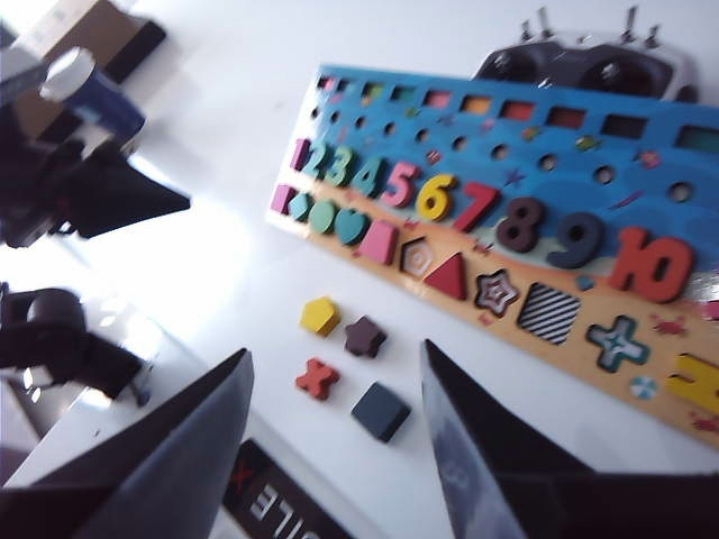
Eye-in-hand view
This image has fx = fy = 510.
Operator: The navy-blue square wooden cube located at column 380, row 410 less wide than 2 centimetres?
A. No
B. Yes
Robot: A
